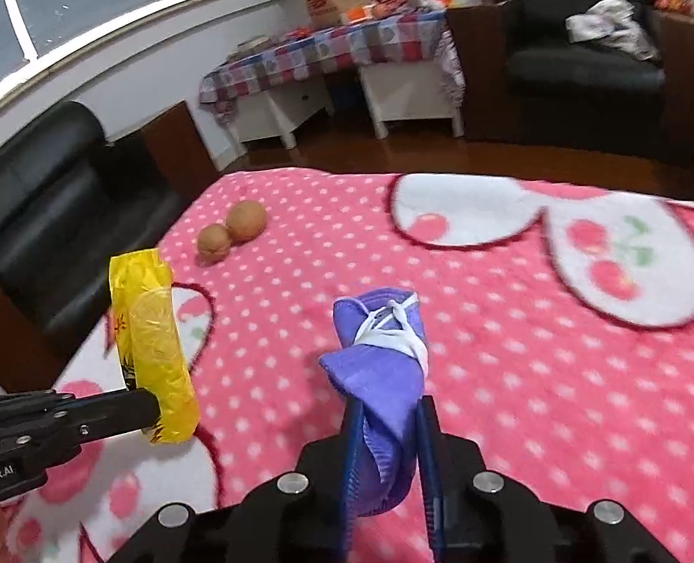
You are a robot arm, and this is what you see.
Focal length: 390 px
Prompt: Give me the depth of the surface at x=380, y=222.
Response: Approx. 29.8 cm

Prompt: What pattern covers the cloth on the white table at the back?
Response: It has a checked pattern in red, blue and white.

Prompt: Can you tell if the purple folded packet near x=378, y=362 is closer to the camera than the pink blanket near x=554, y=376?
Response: Yep

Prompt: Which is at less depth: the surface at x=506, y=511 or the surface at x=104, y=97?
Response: The surface at x=506, y=511

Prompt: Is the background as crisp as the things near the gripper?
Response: No, the furniture in the background looks softer and blurrier than the gripper.

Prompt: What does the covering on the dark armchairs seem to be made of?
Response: Black leather or a leather-like material

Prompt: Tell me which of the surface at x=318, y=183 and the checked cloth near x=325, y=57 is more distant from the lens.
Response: The checked cloth near x=325, y=57

